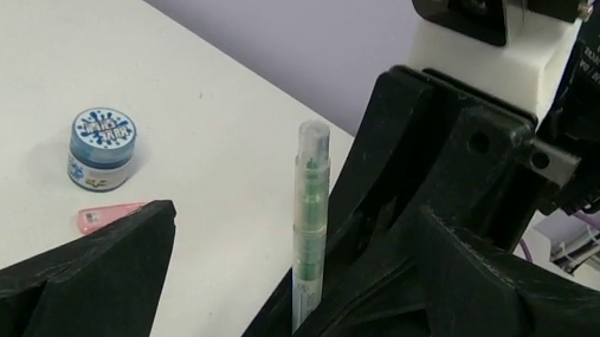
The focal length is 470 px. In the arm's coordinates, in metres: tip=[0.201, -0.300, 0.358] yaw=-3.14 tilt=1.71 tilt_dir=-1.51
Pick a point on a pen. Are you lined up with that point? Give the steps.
Pen: at (310, 232)
Spot straight below the gripper: below the image
Error right in the image ≈ 0.003 m
Error up in the image ≈ -0.014 m, after correcting for the viewing angle (in raw pixels, the point is above the landing spot)
Image right, in the arm's axes = (cos(yaw), sin(yaw)) = (cos(-3.14), sin(-3.14)) = (-1.000, -0.002)
Image up, in the arm's axes = (-sin(yaw), cos(yaw)) = (0.002, -1.000)
Move = error right * image right + error up * image up = 0.003 * (-1.000, -0.002) + (-0.014) * (0.002, -1.000) = (-0.003, 0.014) m
New position = tip + move = (0.201, -0.300) + (-0.003, 0.014) = (0.198, -0.286) m
Distance to move = sqrt((-0.003)^2 + 0.014^2) = 0.014 m
Lined up (within 0.02 m)? 0.014 < 0.02, so yes
